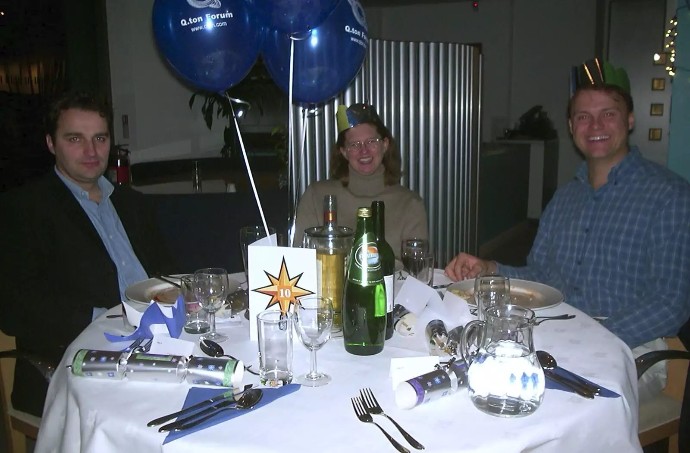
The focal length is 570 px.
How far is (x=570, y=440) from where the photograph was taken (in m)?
0.97

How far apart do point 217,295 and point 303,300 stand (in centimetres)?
32

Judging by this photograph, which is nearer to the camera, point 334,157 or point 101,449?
point 101,449

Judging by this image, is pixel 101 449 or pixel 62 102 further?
pixel 62 102

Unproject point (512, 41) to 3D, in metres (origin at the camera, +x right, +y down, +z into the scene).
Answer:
(2.33, -2.57, 7.95)

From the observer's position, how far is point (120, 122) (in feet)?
14.5

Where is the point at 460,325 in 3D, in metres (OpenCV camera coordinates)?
(0.28, 0.24, 1.38)

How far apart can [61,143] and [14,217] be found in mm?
329

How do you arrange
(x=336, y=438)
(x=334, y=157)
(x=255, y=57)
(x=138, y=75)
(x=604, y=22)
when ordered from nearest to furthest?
(x=336, y=438) < (x=255, y=57) < (x=334, y=157) < (x=138, y=75) < (x=604, y=22)

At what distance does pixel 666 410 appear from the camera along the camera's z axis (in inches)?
65.3

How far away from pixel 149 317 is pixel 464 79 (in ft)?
11.3

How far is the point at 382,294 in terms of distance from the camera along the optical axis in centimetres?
128

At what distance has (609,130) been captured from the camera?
197 cm

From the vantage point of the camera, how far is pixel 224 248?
290 centimetres

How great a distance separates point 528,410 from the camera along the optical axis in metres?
0.97

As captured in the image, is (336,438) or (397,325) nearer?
(336,438)

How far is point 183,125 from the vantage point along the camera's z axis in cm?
486

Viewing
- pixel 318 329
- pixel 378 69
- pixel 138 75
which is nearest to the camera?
pixel 318 329

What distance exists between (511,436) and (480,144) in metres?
3.94

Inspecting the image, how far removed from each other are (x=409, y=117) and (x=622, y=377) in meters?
3.04

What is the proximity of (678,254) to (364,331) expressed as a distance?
1060 mm

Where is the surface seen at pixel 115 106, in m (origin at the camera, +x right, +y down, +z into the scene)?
(-1.75, -0.92, 4.39)

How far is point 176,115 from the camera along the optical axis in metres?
4.79
